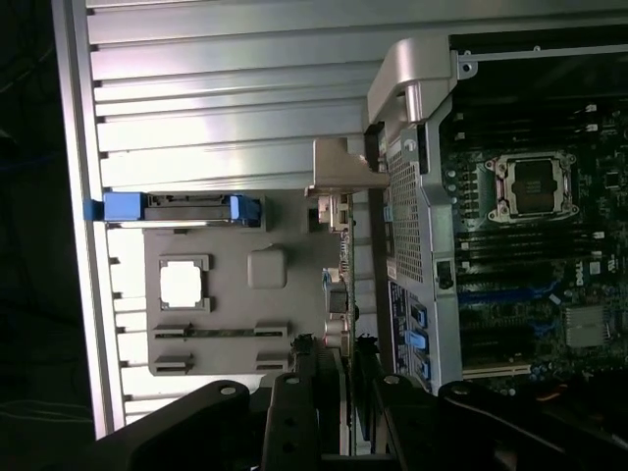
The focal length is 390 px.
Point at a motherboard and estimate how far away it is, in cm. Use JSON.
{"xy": [535, 174], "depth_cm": 41.8}
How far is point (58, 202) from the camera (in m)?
1.254
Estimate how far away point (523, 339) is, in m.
0.427
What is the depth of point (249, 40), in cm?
43.3
